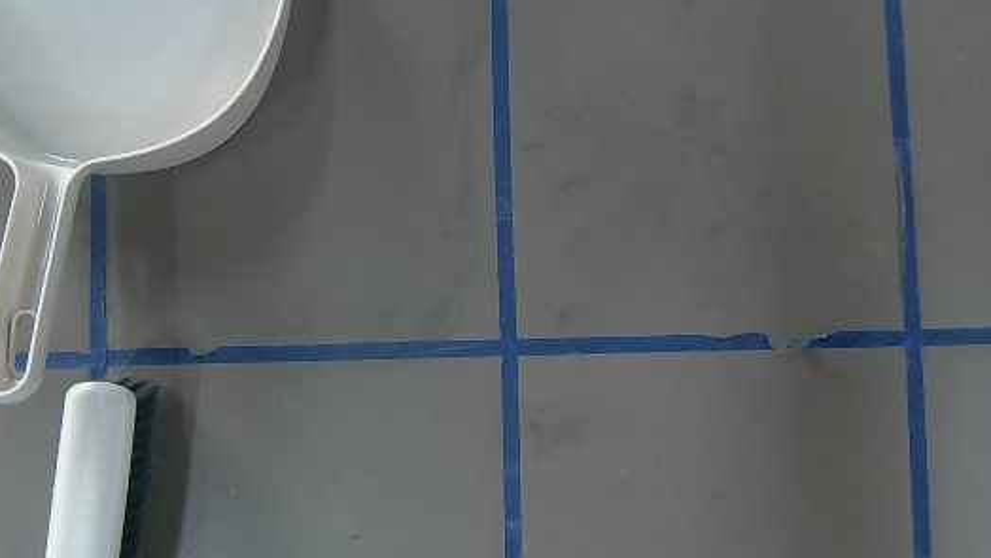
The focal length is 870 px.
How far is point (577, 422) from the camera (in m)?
0.513
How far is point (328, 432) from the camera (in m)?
0.516
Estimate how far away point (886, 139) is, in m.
0.519
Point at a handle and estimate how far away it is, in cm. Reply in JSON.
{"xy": [19, 307], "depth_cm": 46.2}
